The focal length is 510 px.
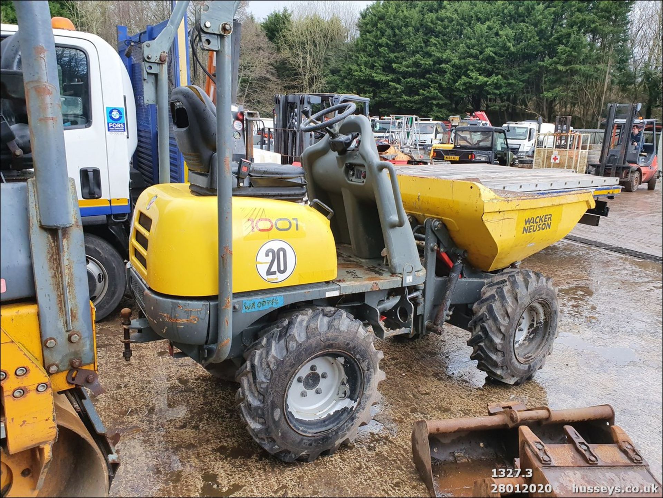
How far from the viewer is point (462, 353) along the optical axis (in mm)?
4641

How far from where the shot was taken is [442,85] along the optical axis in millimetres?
35031

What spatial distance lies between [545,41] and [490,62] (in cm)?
359

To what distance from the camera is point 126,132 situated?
4.57 m

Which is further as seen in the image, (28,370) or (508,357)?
(508,357)

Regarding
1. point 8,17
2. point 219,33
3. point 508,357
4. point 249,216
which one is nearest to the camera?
point 219,33

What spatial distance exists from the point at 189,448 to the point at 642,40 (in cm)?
3433

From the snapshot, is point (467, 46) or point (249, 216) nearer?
point (249, 216)

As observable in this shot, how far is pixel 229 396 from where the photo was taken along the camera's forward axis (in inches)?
146

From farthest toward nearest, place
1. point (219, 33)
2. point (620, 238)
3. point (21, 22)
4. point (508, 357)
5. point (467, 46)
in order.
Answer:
point (467, 46), point (620, 238), point (508, 357), point (219, 33), point (21, 22)

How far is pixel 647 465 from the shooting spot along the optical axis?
2.60 m

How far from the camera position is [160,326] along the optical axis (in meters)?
2.63

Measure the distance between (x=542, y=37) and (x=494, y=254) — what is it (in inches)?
1394

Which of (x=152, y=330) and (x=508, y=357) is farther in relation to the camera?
(x=508, y=357)

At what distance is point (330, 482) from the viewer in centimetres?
284

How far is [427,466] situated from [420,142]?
2238 centimetres

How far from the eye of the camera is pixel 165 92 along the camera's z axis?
3.29 m

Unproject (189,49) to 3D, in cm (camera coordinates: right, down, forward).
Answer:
(-158, -222, 562)

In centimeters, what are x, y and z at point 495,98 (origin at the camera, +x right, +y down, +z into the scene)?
(1173, -1078, 3616)

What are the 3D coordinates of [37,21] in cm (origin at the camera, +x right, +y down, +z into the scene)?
(-101, -78, 173)

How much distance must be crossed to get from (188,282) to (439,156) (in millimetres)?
14600

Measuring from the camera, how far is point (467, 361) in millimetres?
4469

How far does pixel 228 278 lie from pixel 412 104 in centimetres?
3558
